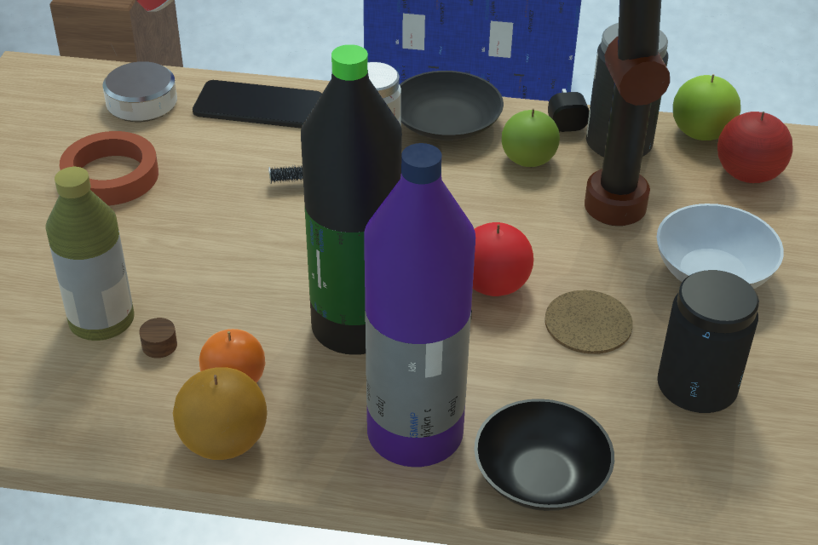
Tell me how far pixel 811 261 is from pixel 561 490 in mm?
424

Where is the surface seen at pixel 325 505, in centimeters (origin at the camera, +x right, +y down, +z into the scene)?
(-7.2, 20.0, 108.4)

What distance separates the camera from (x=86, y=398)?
1.172 meters

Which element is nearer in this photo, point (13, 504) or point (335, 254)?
point (335, 254)

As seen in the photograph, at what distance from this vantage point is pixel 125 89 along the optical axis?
1485 mm

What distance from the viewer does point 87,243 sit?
114.6 cm

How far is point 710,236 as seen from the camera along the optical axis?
1335 mm

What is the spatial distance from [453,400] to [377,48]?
1.629 m

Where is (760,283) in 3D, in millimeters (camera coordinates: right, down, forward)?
(348, 11, 1249)

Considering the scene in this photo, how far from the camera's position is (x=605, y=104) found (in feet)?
4.611

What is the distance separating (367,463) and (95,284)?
0.308 metres

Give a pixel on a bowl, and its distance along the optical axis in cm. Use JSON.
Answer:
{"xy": [719, 243], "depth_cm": 133.3}

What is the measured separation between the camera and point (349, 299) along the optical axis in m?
1.168

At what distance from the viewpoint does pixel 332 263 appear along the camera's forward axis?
3.749 feet

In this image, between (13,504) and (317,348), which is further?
(13,504)

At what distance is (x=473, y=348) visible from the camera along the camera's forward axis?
1.225 m

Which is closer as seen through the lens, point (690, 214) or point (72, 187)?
point (72, 187)
